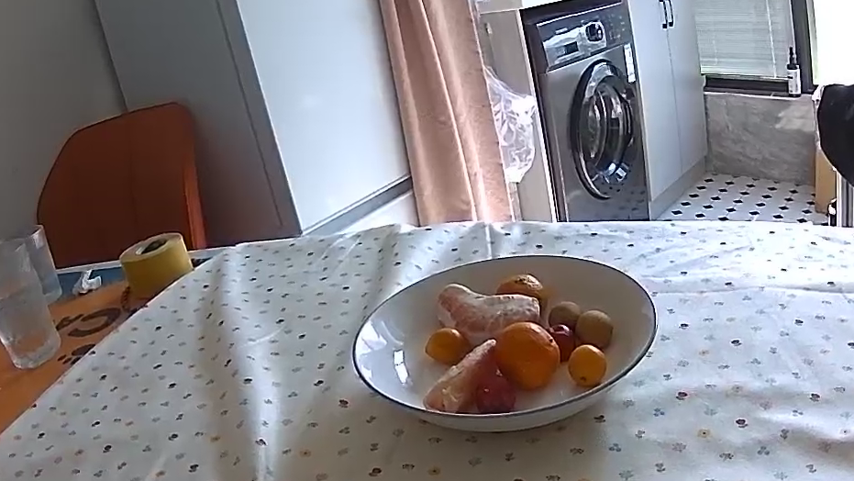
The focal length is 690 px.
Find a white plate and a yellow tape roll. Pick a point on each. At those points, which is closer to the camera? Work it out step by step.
White plate: pixel (392, 362), depth ≈ 48.2 cm
Yellow tape roll: pixel (152, 262), depth ≈ 75.9 cm
Comparison: 48.2 < 75.9
Answer: white plate
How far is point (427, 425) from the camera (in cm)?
43.9
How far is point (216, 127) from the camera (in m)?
1.303
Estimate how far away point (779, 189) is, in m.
2.380
